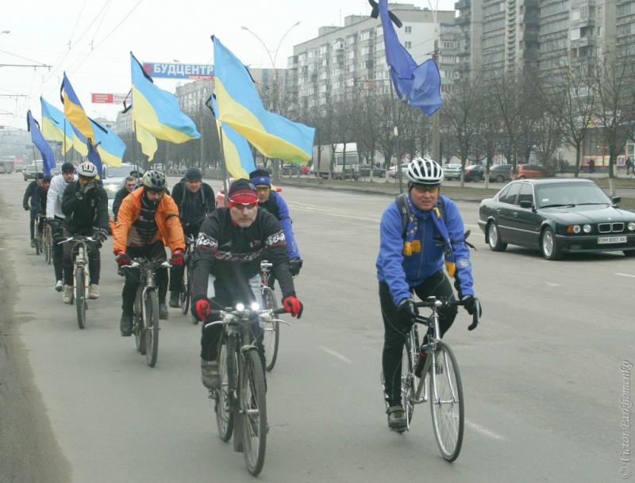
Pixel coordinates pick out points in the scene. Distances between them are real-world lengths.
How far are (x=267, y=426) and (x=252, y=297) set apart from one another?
114 centimetres

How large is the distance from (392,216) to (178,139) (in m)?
10.4

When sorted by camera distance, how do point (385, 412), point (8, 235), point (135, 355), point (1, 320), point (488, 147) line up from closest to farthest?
point (385, 412) < point (135, 355) < point (1, 320) < point (8, 235) < point (488, 147)

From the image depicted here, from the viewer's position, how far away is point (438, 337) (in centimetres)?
547

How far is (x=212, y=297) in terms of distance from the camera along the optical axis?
19.7ft

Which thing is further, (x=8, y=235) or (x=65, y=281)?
(x=8, y=235)

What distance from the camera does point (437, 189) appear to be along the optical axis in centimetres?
562

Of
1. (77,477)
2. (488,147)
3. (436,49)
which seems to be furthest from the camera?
(488,147)

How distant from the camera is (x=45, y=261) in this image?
1808 cm

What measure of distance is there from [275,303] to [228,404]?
2.54 m

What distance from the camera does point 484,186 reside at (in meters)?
59.4

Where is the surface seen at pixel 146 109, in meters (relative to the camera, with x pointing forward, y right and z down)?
(15.98, -2.78, -2.16)

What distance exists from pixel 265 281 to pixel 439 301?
397cm

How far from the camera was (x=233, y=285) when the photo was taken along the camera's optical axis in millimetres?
6035

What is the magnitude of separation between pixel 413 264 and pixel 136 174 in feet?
41.6

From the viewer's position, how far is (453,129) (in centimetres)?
7162

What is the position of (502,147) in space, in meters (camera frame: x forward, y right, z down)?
(68.06, 12.84, -6.49)

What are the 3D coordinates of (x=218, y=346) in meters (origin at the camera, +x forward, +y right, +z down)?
(6.02, -0.61, 0.64)

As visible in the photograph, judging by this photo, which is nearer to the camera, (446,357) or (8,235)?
(446,357)

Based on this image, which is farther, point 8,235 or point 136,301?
point 8,235

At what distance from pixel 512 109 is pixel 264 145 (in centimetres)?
4803

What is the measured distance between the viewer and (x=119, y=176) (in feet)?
105

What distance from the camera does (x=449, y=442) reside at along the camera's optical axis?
5.36 meters
